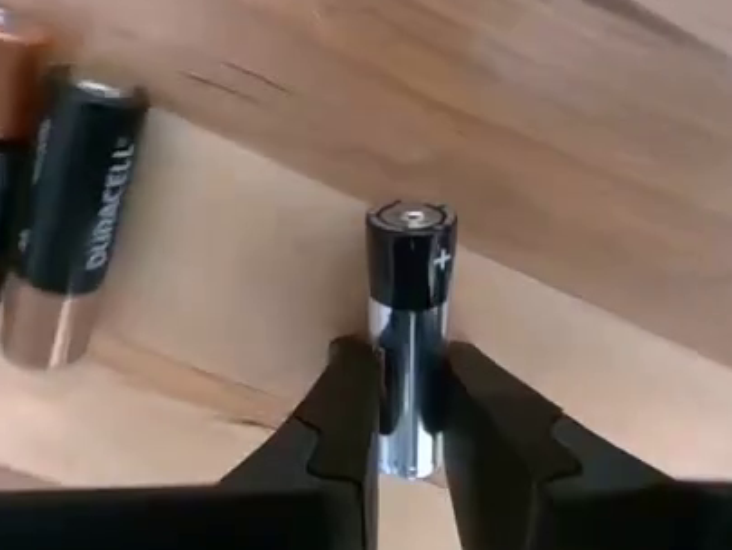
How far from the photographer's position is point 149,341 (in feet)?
0.372

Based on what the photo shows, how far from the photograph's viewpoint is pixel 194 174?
0.323 ft

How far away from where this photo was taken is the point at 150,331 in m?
0.113

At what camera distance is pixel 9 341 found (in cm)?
10.5

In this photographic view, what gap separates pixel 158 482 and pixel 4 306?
0.051 m

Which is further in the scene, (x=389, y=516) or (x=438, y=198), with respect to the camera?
(x=389, y=516)

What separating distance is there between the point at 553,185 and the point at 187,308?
0.229ft

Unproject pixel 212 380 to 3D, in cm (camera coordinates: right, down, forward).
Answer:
(-3.1, 2.1, 11.8)

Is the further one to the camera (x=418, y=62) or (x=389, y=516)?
(x=389, y=516)

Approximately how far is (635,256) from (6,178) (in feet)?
0.349

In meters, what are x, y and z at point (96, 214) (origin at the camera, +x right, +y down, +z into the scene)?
(-0.043, -0.010, 0.092)

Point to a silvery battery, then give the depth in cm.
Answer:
[409,346], 9.7 cm

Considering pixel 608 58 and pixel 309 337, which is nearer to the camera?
pixel 608 58

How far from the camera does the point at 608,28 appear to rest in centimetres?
8.8

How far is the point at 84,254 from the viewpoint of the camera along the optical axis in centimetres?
9.5

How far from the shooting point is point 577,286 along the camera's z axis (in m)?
0.108

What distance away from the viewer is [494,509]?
74mm

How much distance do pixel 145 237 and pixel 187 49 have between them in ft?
0.111
